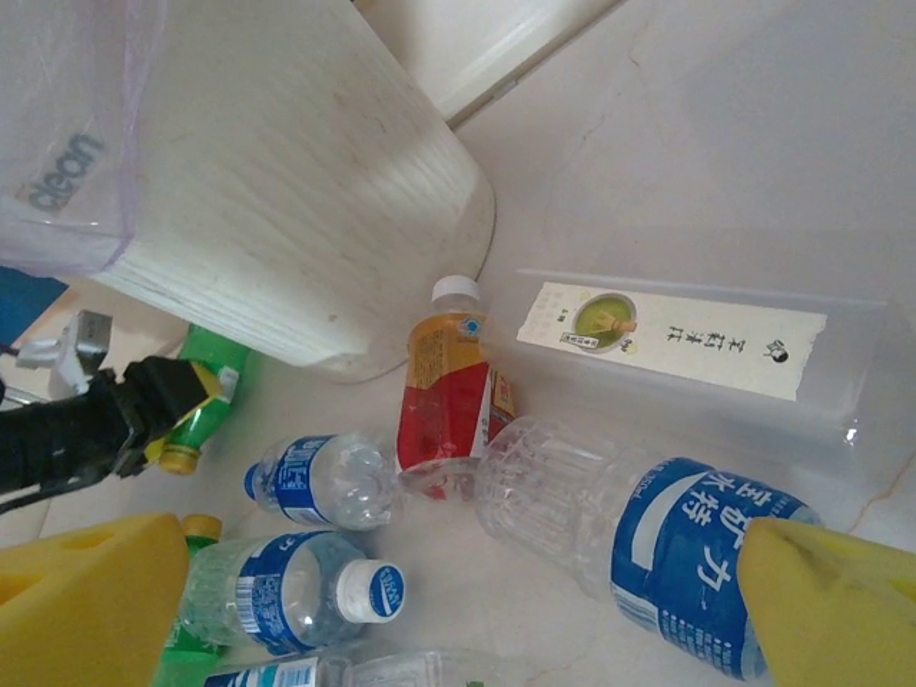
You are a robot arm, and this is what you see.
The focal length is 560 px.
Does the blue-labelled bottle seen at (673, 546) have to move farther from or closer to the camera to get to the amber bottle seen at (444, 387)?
Farther.
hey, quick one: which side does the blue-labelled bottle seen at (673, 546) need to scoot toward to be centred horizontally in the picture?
Left.
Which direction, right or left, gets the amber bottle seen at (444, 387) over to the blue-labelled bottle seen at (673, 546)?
Right.
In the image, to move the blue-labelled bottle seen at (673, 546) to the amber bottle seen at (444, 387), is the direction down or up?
Up.
